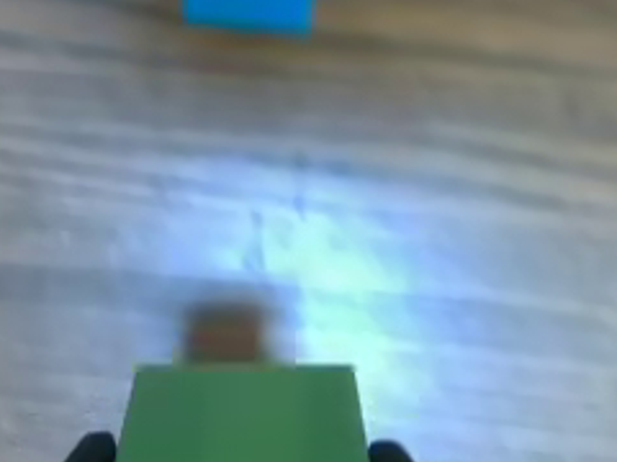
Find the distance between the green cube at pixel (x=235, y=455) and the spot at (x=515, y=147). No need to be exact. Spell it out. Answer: Fourteen centimetres.
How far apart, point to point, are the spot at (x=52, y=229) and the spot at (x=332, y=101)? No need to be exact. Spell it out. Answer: Eight centimetres.
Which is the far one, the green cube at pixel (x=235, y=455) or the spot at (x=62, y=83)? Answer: The spot at (x=62, y=83).
